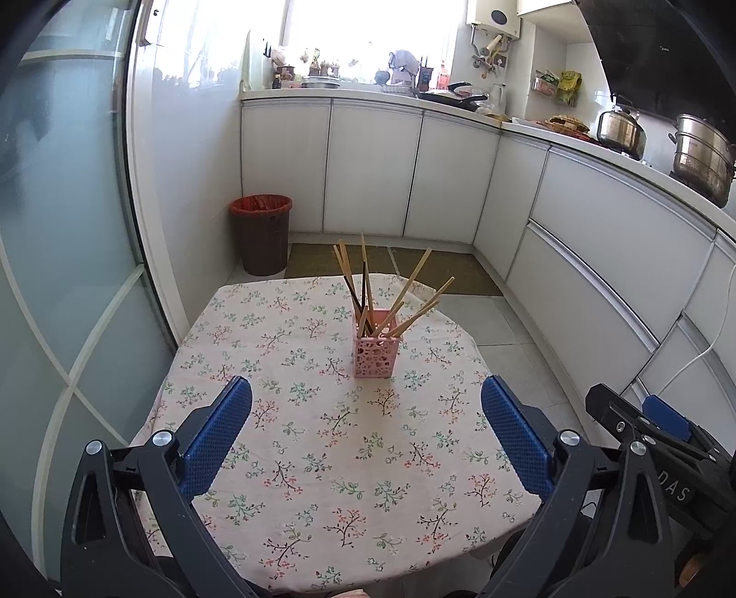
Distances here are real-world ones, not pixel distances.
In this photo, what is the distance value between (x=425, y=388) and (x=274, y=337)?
0.306 meters

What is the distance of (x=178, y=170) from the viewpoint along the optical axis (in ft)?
1.926

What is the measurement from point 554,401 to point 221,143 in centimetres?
150.9

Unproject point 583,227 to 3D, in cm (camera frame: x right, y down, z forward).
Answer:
(68.5, -23.3, 68.8)

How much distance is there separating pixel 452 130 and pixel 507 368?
1.037m

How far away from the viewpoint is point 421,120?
1.056 metres

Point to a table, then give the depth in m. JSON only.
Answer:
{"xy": [285, 414], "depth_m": 0.411}

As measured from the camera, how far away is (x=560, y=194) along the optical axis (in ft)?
2.564

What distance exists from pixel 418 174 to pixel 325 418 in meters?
1.155

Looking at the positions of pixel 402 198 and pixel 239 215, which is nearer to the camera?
pixel 239 215

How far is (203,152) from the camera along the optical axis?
0.715 m

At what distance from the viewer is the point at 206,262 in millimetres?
877

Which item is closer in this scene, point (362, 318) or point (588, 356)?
point (362, 318)

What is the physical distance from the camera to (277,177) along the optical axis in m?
1.163

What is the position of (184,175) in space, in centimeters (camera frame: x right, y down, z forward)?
(-52.4, -35.9, 62.7)

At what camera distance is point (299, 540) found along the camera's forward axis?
0.833ft

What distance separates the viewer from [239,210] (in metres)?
0.969

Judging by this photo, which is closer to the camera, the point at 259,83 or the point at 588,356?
the point at 588,356
